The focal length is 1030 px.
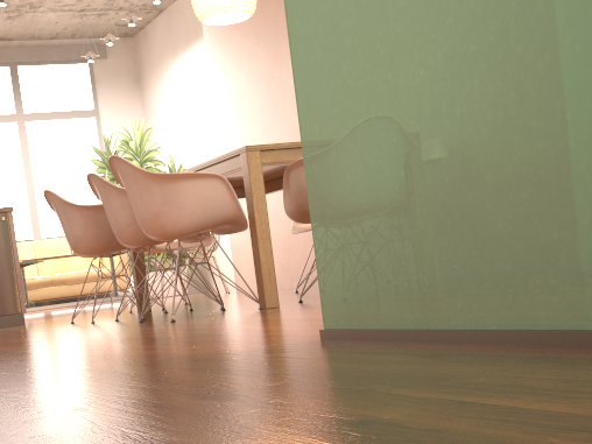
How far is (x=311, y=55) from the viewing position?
264 cm

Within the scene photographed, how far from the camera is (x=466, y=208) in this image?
212 cm

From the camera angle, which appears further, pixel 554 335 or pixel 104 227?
pixel 104 227

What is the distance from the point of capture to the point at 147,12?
12.6 m

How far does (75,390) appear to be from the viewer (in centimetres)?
214

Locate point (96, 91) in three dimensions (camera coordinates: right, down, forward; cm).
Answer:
(-258, -167, 1339)

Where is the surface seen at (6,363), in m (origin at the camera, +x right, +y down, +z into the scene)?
(-0.97, 0.47, 3.37)

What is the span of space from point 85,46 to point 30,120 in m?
1.22

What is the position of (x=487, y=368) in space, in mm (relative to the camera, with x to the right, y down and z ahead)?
(312, 240, 1684)

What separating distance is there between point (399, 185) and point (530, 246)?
45 centimetres

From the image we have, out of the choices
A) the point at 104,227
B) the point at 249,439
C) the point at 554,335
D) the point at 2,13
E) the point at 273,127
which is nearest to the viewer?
the point at 249,439

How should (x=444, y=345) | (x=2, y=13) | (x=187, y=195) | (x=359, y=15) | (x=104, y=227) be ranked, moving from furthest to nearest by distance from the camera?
(x=2, y=13), (x=104, y=227), (x=187, y=195), (x=359, y=15), (x=444, y=345)

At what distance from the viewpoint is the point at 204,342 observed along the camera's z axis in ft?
10.5

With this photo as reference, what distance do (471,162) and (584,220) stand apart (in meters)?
0.33

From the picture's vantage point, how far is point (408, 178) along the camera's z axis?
230 centimetres

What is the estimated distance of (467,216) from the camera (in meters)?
2.12

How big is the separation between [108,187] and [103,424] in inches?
169

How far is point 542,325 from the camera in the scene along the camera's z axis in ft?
6.38

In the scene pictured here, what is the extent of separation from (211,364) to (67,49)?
11.5 meters

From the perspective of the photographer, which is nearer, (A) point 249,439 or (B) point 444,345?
(A) point 249,439

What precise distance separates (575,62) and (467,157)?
0.34 meters

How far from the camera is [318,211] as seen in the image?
2679 mm

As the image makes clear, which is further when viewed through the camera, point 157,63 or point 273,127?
point 157,63
